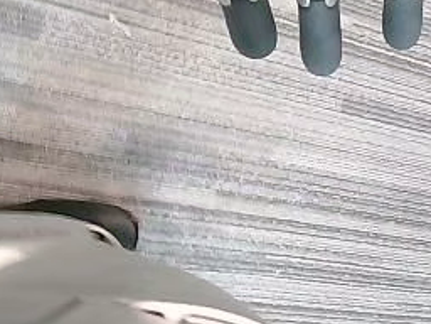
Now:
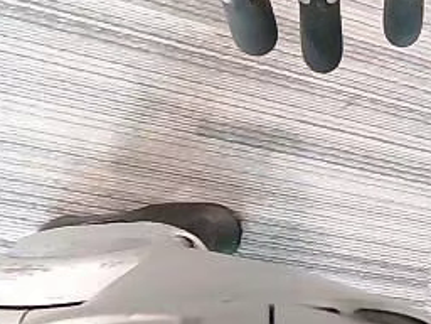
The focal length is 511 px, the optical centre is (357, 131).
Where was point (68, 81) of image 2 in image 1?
[237, 66]
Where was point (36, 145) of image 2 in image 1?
[214, 124]
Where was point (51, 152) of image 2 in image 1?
[227, 130]
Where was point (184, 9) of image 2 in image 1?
hidden
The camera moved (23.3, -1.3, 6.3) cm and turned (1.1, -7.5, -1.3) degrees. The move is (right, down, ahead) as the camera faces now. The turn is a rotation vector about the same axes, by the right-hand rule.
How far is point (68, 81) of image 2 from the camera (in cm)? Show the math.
Match in image 1: (237, 66)
Lens distortion: small
With the camera's turn undone = (237, 66) rotated by (-1.1, 7.5, 1.3) degrees = (307, 75)
Parallax in x = 307 − 68 = 239 px
Pixels from centre = 307 − 357 = -50 px
Depth = (focal length × move right − pixels from centre × move ahead) / parallax = (511 × 23.3 − (-50) × 6.3) / 239 = (11906.3 − (-315)) / 239 = 12221.3 / 239 = 51.1 cm
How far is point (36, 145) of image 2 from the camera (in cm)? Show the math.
Match in image 1: (214, 124)
Lens distortion: small
With the camera's turn undone = (214, 124) rotated by (-1.1, 7.5, 1.3) degrees = (284, 131)
Parallax in x = 284 − 36 = 248 px
Pixels from centre = 284 − 357 = -73 px
Depth = (focal length × move right − pixels from centre × move ahead) / parallax = (511 × 23.3 − (-73) × 6.3) / 248 = (11906.3 − (-459.9)) / 248 = 12366.2 / 248 = 49.9 cm
